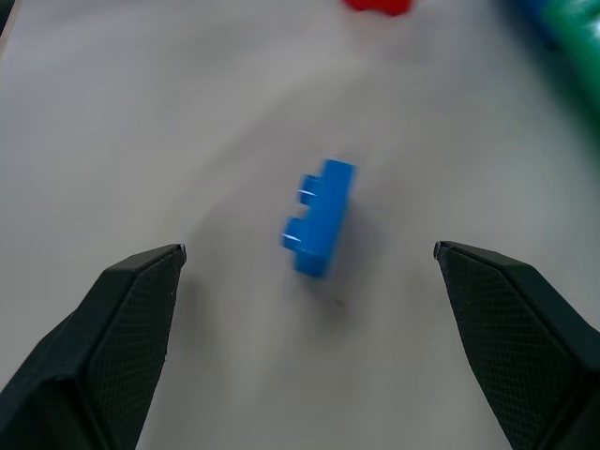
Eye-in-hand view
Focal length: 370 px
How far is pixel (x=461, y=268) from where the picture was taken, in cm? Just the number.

8.8

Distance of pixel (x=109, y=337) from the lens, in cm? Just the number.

6.0

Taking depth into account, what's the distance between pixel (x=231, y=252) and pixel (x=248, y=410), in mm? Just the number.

45

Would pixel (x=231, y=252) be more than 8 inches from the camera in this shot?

no

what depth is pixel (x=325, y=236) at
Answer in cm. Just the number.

10.3

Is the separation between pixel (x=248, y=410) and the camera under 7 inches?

yes

